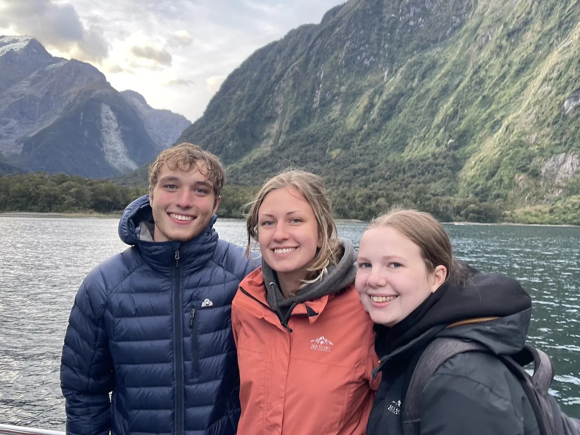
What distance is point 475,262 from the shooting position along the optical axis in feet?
129

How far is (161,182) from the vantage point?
8.57 feet

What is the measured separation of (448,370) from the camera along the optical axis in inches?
64.4

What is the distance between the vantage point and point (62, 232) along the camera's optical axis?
64376mm

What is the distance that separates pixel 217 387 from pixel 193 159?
1.22 m

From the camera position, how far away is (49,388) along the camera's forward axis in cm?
1355

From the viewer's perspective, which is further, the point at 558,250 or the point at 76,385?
the point at 558,250

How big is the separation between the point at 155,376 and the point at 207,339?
327mm

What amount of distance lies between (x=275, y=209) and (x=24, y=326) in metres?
20.8

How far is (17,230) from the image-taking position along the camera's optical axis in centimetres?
6362

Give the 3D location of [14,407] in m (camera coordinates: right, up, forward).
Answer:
(-7.06, -4.88, 12.28)

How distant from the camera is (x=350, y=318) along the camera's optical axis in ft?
7.52

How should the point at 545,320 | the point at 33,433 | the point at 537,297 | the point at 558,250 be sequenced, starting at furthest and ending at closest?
1. the point at 558,250
2. the point at 537,297
3. the point at 545,320
4. the point at 33,433

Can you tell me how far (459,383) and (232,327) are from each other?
1.34 meters

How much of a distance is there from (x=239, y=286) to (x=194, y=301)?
0.25 meters

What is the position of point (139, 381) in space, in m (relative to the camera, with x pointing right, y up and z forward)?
(-0.78, -0.85, 2.52)

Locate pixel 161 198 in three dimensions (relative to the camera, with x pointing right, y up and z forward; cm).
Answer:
(-70, 10, 261)

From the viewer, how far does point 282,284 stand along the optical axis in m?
2.51

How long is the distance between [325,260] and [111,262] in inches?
46.1

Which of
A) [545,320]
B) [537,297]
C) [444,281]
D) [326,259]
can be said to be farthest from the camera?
[537,297]

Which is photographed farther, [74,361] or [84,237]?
[84,237]

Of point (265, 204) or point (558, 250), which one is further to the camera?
point (558, 250)

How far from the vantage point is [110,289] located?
2555mm
